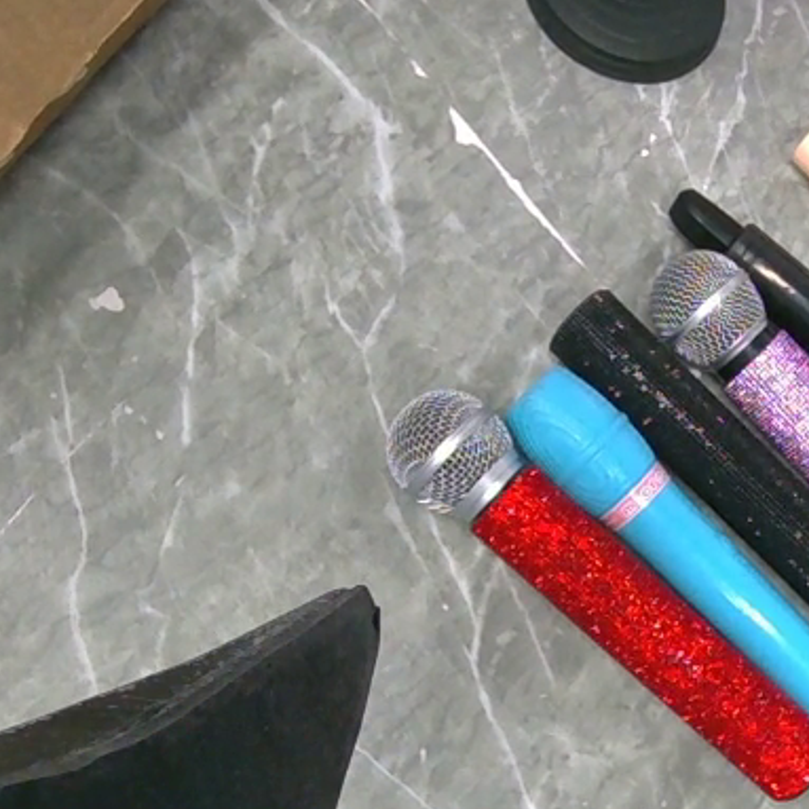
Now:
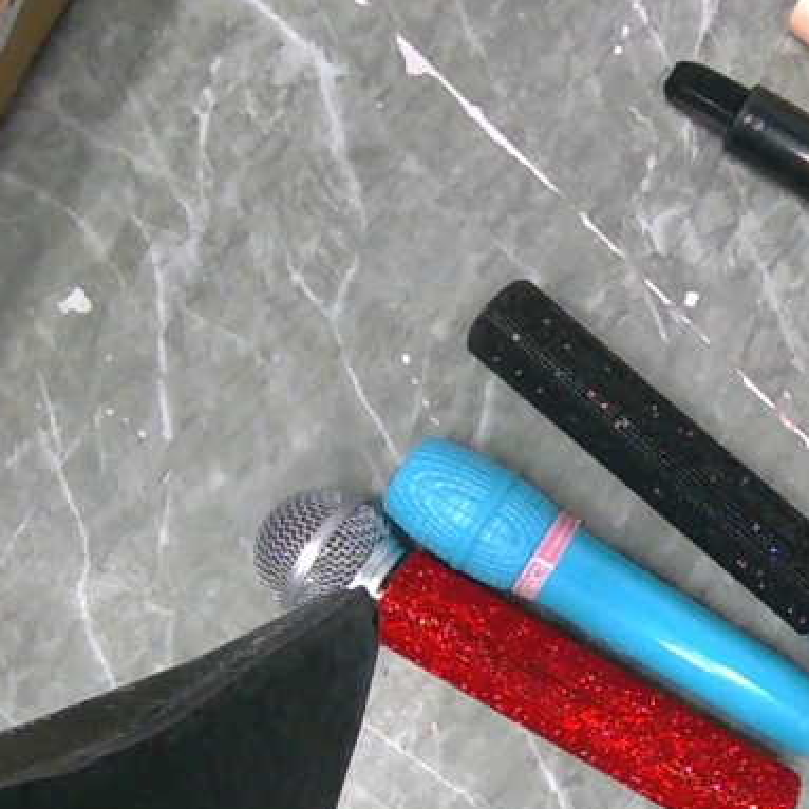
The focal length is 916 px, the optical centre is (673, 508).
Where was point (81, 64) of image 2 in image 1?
[145, 82]
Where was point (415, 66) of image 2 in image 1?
[463, 137]
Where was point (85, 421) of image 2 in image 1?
[101, 416]
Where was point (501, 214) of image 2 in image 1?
[531, 277]
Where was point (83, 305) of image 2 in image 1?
[115, 304]
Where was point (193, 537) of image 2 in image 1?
[199, 543]
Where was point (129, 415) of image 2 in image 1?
[149, 415]
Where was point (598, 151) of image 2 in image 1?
[622, 235]
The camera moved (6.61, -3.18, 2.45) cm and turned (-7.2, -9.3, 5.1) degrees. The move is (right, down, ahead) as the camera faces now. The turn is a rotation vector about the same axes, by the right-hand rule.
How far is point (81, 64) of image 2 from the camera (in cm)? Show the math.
Match in image 1: (145, 82)
Lens distortion: too large to triangulate
Depth ≈ 38.7 cm
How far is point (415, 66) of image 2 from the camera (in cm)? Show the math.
Match in image 1: (463, 137)
Lens distortion: small
With the camera's turn undone = (463, 137) rotated by (7.2, 9.3, -5.1) degrees = (569, 22)
Disparity in x = 569 − 415 = 154 px
Pixels from centre = 569 − 673 = -104 px
Depth = (focal length × move right − pixels from centre × move ahead) ÷ disparity = (916 × 6.61 − (-104) × 2.45) ÷ 154 = (6054.76 − (-254.8)) ÷ 154 = 6309.56 ÷ 154 = 41.0 cm
